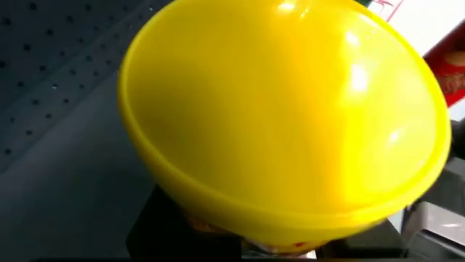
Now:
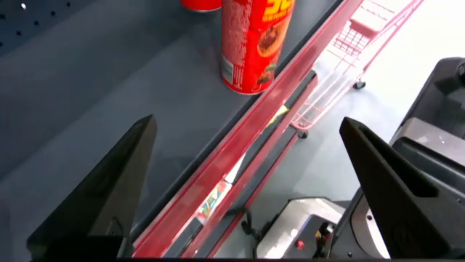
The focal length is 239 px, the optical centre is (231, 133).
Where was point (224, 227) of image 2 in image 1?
out of view
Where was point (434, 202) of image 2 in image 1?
on the gripper
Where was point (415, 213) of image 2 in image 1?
on the gripper
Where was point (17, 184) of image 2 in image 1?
out of view
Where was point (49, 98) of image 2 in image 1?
out of view
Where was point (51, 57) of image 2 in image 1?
out of view
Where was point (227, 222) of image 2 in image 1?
out of view
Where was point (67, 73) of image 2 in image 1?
out of view
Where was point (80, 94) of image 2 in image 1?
out of view
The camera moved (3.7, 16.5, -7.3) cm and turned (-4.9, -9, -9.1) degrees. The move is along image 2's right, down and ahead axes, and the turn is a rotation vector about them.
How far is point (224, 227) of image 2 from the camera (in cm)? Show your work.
Match in image 1: out of view, so can't triangulate
Depth: about 98.2 cm
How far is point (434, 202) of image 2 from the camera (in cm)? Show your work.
Match in image 1: it moves with the camera, so can't triangulate
Depth: about 7.6 cm
